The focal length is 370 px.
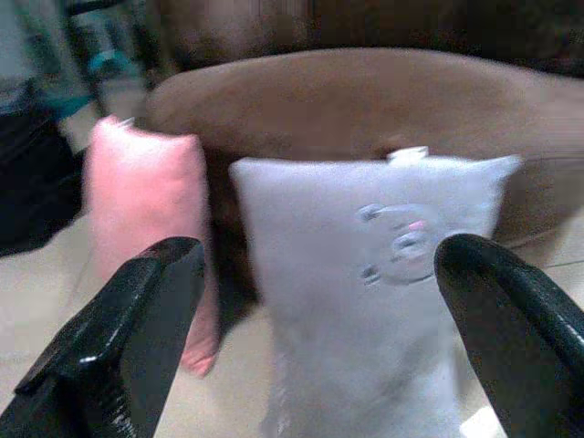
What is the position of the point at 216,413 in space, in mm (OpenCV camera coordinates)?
(-118, 296, 566)

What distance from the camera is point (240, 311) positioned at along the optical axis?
730 millimetres

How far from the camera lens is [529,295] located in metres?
0.068

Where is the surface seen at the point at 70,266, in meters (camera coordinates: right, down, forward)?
(-0.520, 0.111, 0.864)

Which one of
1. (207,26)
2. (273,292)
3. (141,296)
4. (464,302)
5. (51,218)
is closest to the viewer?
(141,296)

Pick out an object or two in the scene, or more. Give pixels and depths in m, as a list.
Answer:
- grey pillow (365, 292): 0.362 m

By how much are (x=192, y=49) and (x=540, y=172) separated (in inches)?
27.76

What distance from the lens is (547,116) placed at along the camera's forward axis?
1.529 ft

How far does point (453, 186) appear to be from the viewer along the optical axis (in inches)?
14.02

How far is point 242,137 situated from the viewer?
0.496 meters

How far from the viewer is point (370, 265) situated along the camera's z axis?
14.13 inches

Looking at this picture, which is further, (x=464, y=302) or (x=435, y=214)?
(x=435, y=214)

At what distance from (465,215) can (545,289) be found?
1.021 ft

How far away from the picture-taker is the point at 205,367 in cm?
62.7

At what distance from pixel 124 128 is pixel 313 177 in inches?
12.69

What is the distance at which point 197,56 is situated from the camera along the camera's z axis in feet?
2.670

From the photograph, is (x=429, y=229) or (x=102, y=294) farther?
(x=429, y=229)

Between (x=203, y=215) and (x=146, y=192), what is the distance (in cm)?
8.9
